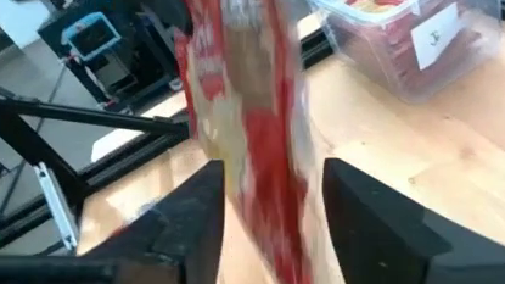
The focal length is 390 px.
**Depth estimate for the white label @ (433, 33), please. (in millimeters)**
448 millimeters.

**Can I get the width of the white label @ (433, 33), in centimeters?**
6.2 centimeters.

